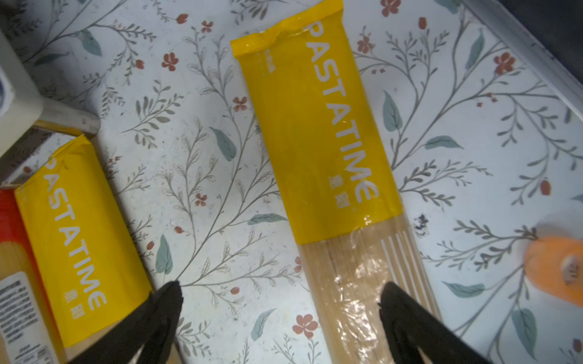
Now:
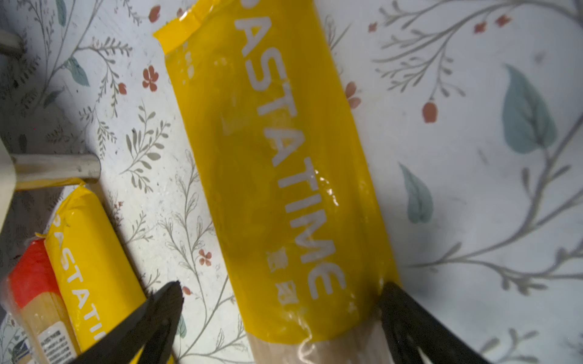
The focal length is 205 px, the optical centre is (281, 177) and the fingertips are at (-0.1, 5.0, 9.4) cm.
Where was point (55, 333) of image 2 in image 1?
[14, 283]
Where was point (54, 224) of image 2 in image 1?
[46, 167]
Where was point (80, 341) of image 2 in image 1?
[54, 282]
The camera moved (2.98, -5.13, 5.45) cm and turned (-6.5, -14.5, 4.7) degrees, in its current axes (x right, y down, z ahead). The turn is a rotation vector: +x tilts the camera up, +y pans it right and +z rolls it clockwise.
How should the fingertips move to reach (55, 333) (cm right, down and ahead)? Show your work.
Match in image 1: (14, 283)
Lens distortion: small
Corrected for the turn = (14, 283) rotated by (6.5, 14.5, -4.7) degrees = (134, 250)
Parallax in y = 250 - 333 = -83 px
Pixels from centre = 250 - 177 = 73 px
Depth = (focal length * move down - pixels from centre * move ahead) / parallax = (205 * (-5.13) - 73 * 5.45) / (-83) = (-1051.65 - 397.85) / (-83) = -1449.5 / (-83) = 17.5 cm
Right of the camera: about -19.4 cm
Down from the camera: about 12.6 cm
Offset = (right, down, depth) - fingertips = (-19.4, 12.6, 17.5) - (-0.1, 5.0, 9.4) = (-19.3, 7.6, 8.1) cm
Between the fingers? no
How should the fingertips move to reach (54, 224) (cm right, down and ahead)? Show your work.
Match in image 1: (46, 167)
Lens distortion: small
Corrected for the turn = (46, 167) rotated by (6.5, 14.5, -4.7) degrees = (139, 162)
Parallax in x = 139 - 54 = 85 px
Pixels from centre = 139 - 281 = -142 px
Depth = (focal length * move right - pixels from centre * move ahead) / parallax = (205 * 2.98 - (-142) * 5.45) / 85 = (610.9 - (-773.9)) / 85 = 1384.8 / 85 = 16.3 cm
Right of the camera: about -18.2 cm
Down from the camera: about 3.5 cm
Offset = (right, down, depth) - fingertips = (-18.2, 3.5, 16.3) - (-0.1, 5.0, 9.4) = (-18.1, -1.5, 6.9) cm
Between the fingers? no
